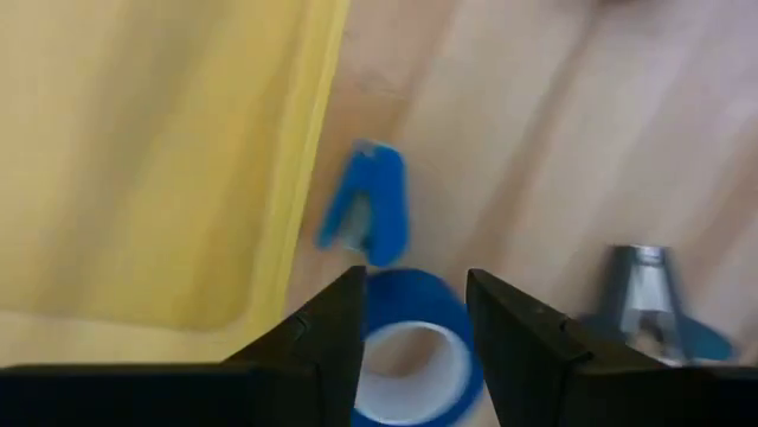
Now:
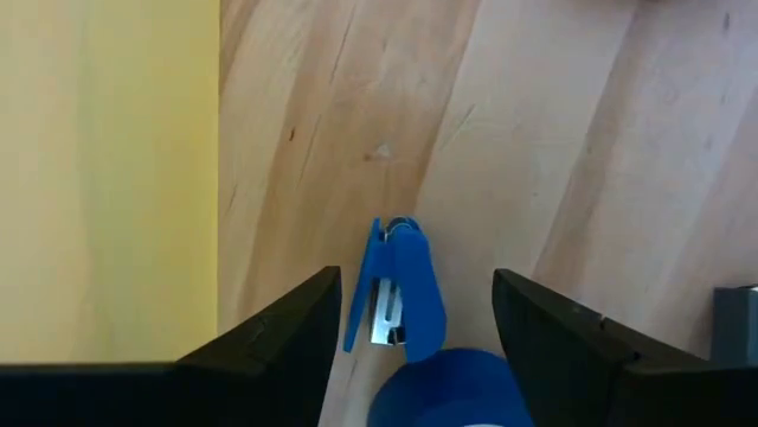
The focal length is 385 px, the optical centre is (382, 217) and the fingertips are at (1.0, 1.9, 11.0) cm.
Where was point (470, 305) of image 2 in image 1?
[428, 232]
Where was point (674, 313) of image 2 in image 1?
[582, 261]
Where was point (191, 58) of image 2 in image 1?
out of view
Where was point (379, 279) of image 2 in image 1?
[358, 192]
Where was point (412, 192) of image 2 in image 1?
[394, 124]
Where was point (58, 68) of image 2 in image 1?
out of view
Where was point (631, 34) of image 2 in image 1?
[586, 35]
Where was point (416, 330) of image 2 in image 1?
[381, 241]
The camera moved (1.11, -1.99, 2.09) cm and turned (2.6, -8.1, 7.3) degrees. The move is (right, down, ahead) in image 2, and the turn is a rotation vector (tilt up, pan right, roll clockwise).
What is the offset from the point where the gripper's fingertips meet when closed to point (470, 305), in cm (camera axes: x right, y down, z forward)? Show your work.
Match in image 1: (428, 232)
Lens distortion: small
With the camera's turn undone = (428, 232) rotated by (-2.6, 8.1, -7.3) degrees = (487, 240)
Shift in y = 240 − 305 = -65 px
Pixels from centre = 240 − 217 = 23 px
Depth = (focal length × move down − pixels from centre × move ahead) ÷ shift = (385 × (-1.99) − 23 × 2.09) ÷ (-65) = (-766.15 − 48.07) ÷ (-65) = -814.22 ÷ (-65) = 12.5 cm
Right of the camera = (x − centre x) × depth ÷ focal length = (470 − 382) × 12.5 ÷ 385 = 2.9 cm
Down from the camera = (y − centre y) × depth ÷ focal length = (305 − 217) × 12.5 ÷ 385 = 2.9 cm
From the fingertips = (right, down, depth) − fingertips = (2.9, 2.9, 12.5) − (1.0, 1.9, 11.0) = (1.9, 1.0, 1.5) cm
Between the fingers? maybe
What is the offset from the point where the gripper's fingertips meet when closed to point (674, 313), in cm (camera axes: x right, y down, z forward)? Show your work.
Match in image 1: (582, 261)
Lens distortion: small
With the camera's turn undone = (582, 261) rotated by (-2.6, 8.1, -7.3) degrees = (664, 252)
Shift in y = 252 − 313 = -61 px
Pixels from centre = 252 − 217 = 35 px
Depth = (focal length × move down − pixels from centre × move ahead) ÷ shift = (385 × (-1.99) − 35 × 2.09) ÷ (-61) = (-766.15 − 73.15) ÷ (-61) = -839.3 ÷ (-61) = 13.8 cm
Right of the camera = (x − centre x) × depth ÷ focal length = (674 − 382) × 13.8 ÷ 385 = 10.5 cm
Down from the camera = (y − centre y) × depth ÷ focal length = (313 − 217) × 13.8 ÷ 385 = 3.4 cm
From the fingertips = (right, down, depth) − fingertips = (10.5, 3.4, 13.8) − (1.0, 1.9, 11.0) = (9.5, 1.5, 2.8) cm
Between the fingers? no
